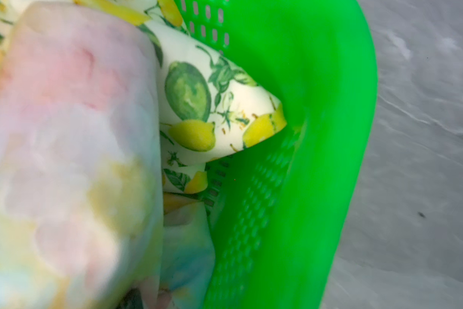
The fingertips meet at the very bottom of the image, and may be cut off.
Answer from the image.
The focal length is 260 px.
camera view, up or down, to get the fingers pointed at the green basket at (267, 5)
Nudge it up.

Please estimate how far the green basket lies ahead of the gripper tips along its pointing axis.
I'd say 6.5 centimeters.

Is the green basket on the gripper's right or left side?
Confirmed: right.

